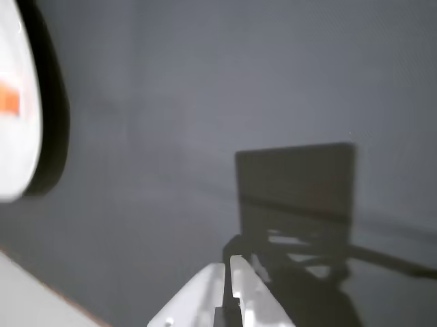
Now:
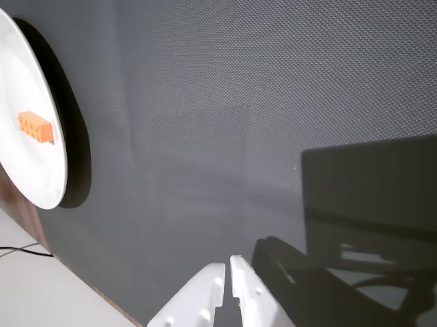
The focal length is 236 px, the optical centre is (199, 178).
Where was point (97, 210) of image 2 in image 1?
[73, 200]
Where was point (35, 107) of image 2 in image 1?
[0, 72]
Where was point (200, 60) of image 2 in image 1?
[246, 49]
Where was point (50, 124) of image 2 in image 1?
[19, 94]
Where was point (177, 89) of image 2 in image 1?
[209, 76]
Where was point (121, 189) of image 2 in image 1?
[113, 179]
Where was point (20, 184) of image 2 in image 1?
out of view
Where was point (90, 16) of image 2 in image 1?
out of view
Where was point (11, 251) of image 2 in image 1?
out of view
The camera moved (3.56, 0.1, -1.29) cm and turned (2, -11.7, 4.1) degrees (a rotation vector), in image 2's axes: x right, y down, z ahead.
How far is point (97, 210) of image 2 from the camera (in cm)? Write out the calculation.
Match in image 1: (73, 200)
Lens distortion: small
With the camera's turn undone = (73, 200) rotated by (-2, 11.7, -4.1) degrees = (131, 213)
Shift in x = 131 - 97 = 34 px
Pixels from centre = 131 - 199 = -68 px
Depth = (focal length · move right - pixels from centre · move ahead) / shift = (236 · 3.56 - (-68) · (-1.29)) / 34 = (840.16 - 87.72) / 34 = 752.44 / 34 = 22.1 cm
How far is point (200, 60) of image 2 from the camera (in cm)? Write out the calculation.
Match in image 1: (246, 49)
Lens distortion: small
With the camera's turn undone = (246, 49) rotated by (-2, 11.7, -4.1) degrees = (288, 47)
Shift in x = 288 - 200 = 88 px
Pixels from centre = 288 - 199 = 89 px
Depth = (focal length · move right - pixels from centre · move ahead) / shift = (236 · 3.56 - 89 · (-1.29)) / 88 = (840.16 - (-114.81)) / 88 = 954.97 / 88 = 10.9 cm
